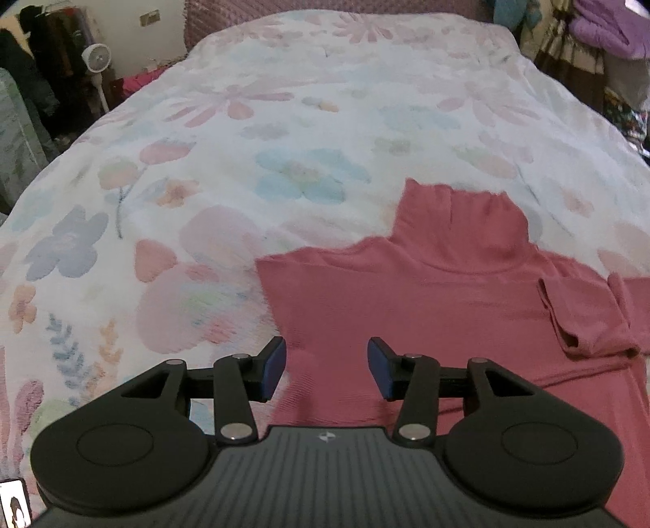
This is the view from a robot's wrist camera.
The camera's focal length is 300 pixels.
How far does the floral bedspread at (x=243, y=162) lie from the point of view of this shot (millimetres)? ~407 mm
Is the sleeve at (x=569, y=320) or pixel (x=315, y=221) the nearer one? The sleeve at (x=569, y=320)
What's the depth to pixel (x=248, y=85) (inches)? ~27 in
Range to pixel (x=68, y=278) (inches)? ~11 in
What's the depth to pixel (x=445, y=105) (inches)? ~21 in
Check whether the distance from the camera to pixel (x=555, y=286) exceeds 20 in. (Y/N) N
